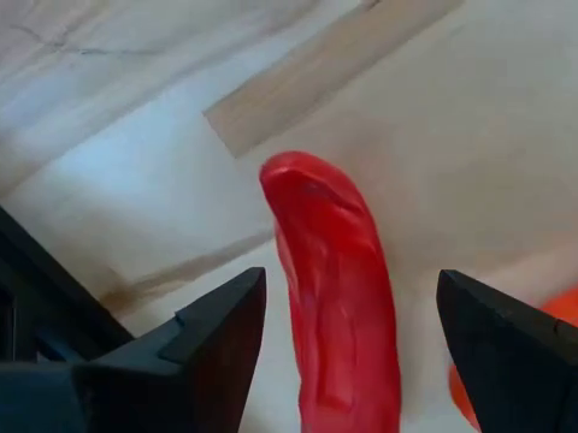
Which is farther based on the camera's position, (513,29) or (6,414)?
(513,29)

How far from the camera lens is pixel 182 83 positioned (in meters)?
0.112

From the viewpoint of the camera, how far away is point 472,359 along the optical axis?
0.276 ft

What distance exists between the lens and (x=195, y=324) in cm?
7.2

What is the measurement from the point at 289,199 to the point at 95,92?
0.066 meters

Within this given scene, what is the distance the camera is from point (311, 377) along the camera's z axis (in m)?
0.121

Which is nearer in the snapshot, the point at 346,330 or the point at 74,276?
the point at 346,330

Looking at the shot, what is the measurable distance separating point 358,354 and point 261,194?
5.7 cm

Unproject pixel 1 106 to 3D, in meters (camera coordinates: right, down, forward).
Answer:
(-0.087, -0.034, 0.127)

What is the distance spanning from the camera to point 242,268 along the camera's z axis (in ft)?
0.454

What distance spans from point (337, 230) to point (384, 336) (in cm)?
3.8

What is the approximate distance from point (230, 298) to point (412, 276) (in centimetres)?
6.8

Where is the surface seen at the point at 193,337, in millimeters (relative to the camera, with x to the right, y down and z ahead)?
(-16, 21, 67)

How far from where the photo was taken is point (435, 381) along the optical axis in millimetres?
146

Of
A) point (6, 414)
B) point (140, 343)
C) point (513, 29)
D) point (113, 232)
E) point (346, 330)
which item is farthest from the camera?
point (113, 232)

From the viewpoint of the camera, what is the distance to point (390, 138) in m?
0.107

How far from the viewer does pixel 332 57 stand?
0.330ft
